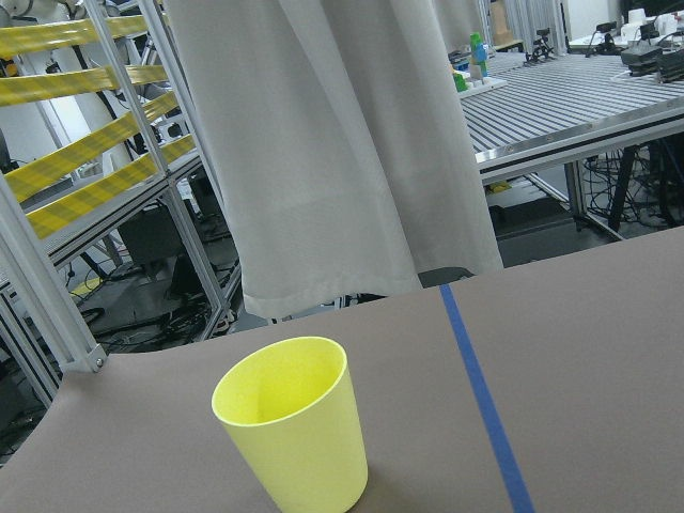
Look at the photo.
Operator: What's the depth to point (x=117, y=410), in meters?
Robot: Roughly 0.466 m.
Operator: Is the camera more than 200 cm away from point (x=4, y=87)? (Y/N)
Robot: N
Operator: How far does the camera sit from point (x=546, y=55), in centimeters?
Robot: I'd estimate 202.2 cm.
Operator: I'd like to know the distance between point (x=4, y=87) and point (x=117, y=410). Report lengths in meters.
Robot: Best guess: 1.409 m.
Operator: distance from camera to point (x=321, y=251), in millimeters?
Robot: About 1088 mm from the camera.
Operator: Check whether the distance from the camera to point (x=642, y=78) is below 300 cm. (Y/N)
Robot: Y
